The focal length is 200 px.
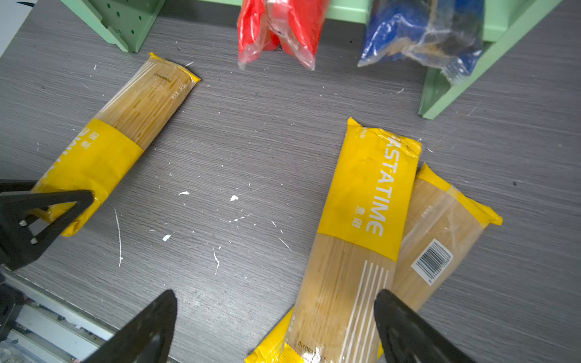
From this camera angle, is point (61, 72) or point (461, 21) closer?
point (461, 21)

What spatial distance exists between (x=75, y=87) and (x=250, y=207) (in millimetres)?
401

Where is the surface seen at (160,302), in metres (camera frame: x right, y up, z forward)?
(-0.047, -0.046, 0.082)

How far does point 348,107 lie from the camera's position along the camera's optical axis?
0.29 metres

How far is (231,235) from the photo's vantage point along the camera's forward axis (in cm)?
26.8

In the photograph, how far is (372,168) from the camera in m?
0.23

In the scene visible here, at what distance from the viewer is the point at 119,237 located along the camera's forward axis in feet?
0.95

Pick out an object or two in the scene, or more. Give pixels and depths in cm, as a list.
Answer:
- blue pack (421, 34): 13.3 cm

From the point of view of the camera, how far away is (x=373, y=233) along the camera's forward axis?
0.668 feet

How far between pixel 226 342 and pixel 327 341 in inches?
4.98

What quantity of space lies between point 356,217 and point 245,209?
0.459 feet

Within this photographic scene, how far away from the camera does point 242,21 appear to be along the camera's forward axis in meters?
0.15

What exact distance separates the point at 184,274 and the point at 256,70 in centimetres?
30.0

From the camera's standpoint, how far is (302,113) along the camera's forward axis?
0.30 m

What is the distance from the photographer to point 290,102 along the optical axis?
12.04 inches

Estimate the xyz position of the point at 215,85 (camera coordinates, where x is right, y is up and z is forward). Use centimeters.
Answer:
(-10.1, 14.8, 33.1)

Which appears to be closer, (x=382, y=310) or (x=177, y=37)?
(x=382, y=310)

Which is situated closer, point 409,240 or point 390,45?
point 390,45
